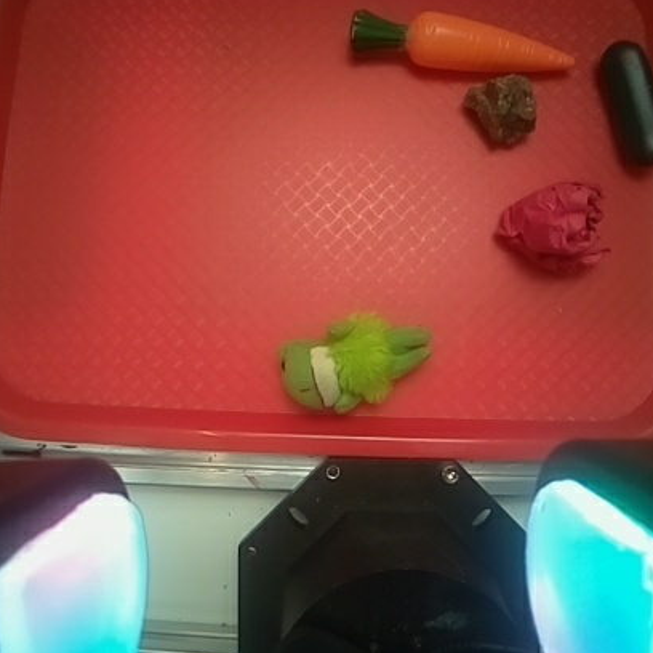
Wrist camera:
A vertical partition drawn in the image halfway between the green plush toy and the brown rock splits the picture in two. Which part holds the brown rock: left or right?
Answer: Right.
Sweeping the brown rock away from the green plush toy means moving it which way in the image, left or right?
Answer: Right.
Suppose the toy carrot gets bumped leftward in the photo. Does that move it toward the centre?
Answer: Yes.
